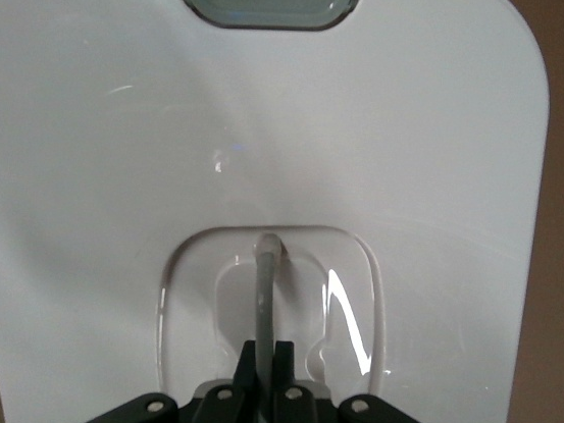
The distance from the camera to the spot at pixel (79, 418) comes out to seventeen centimetres.
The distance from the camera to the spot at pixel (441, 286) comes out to sixteen centimetres.
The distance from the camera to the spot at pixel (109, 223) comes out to fifteen centimetres.
